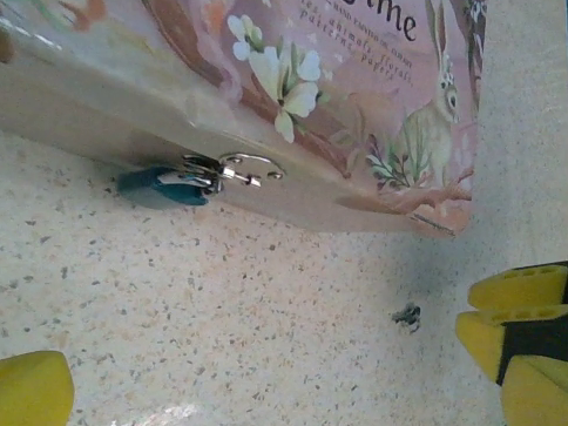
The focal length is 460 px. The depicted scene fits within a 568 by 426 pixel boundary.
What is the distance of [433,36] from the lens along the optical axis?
192mm

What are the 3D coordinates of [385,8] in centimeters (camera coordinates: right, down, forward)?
(3.8, -7.6, 16.9)

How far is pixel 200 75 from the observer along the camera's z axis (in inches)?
4.46

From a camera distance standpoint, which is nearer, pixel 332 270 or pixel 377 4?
pixel 377 4

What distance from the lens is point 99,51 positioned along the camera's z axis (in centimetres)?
9.5

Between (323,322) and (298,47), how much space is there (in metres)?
0.172

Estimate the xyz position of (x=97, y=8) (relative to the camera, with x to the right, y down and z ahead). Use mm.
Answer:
(-40, -43, 96)

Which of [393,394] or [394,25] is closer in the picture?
[394,25]

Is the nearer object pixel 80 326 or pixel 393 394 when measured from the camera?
pixel 80 326

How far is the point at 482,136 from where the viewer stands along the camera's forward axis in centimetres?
42.1

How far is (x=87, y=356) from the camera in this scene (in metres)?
0.175

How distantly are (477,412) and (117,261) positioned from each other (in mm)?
351

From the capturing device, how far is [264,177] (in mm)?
145

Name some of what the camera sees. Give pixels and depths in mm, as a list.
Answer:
- padlock (168, 186): 155 mm
- table (257, 374): 232 mm
- tin (373, 69): 163 mm

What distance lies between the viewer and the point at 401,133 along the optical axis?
17.4cm

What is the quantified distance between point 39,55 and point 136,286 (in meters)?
0.119

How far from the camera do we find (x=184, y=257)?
205 millimetres
